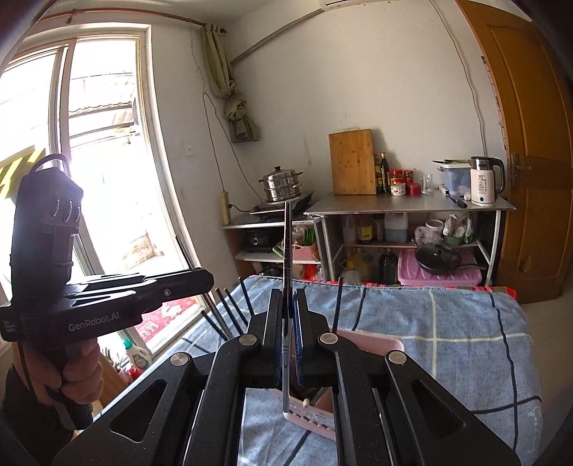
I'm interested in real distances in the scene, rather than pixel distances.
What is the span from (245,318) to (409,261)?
1.110 m

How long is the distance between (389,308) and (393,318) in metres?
0.029

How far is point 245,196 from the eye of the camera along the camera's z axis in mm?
1715

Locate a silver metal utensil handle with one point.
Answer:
(287, 244)

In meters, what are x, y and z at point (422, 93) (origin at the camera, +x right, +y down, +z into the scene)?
(0.883, -0.948, 0.971)

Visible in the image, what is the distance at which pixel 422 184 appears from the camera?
1.163 meters

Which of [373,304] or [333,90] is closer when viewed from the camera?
[373,304]

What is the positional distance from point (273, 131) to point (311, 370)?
69.46 inches

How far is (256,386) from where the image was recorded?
65 mm

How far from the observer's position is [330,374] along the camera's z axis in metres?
0.065

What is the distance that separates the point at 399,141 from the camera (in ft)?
3.907

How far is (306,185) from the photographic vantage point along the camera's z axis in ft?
5.389

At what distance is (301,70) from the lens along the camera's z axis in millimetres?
1270

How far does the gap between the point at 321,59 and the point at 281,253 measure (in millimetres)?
1442

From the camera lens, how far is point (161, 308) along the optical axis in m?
1.828

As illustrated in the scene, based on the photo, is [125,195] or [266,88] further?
[125,195]

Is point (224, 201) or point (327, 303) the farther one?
point (224, 201)

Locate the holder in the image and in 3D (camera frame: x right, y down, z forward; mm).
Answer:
[372, 346], at (102, 122, 221)

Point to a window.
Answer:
[89, 161]

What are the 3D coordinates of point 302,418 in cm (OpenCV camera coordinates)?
(2.3, 24.5, 23.2)
